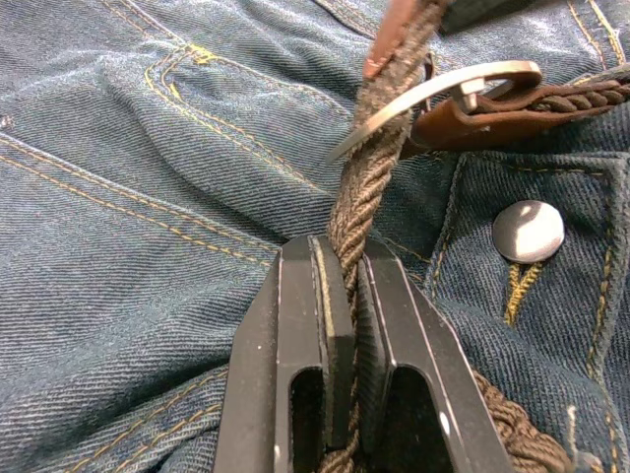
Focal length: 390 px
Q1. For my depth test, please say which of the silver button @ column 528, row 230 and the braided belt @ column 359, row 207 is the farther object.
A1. the silver button

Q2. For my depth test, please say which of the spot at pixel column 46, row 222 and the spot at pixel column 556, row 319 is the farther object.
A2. the spot at pixel column 46, row 222

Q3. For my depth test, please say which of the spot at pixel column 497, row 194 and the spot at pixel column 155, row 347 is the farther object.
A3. the spot at pixel column 497, row 194

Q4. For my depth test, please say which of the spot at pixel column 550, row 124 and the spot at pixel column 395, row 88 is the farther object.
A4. the spot at pixel column 550, row 124

